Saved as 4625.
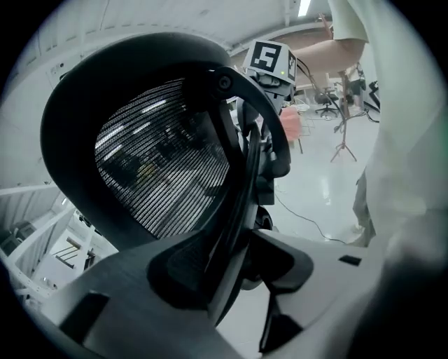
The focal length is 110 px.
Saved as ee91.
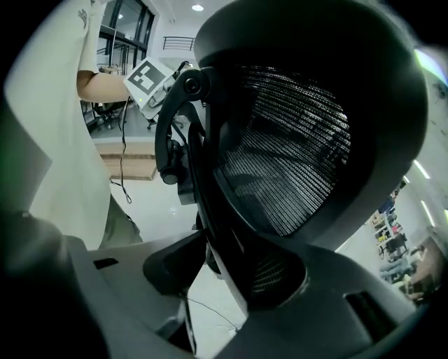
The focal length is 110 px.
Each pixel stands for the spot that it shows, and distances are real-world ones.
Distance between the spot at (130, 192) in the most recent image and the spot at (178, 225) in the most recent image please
around 78.0 centimetres
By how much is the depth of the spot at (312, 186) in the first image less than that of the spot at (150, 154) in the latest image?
32.5 centimetres
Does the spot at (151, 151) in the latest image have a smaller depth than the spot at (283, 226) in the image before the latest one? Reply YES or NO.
NO
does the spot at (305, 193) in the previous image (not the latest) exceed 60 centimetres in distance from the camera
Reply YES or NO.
YES
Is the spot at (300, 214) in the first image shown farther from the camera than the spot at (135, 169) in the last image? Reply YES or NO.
NO
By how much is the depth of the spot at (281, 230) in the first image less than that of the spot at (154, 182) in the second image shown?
35.8 centimetres
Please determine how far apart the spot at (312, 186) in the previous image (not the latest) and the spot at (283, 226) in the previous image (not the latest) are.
around 61.8 centimetres
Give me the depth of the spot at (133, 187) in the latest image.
around 114.7 centimetres
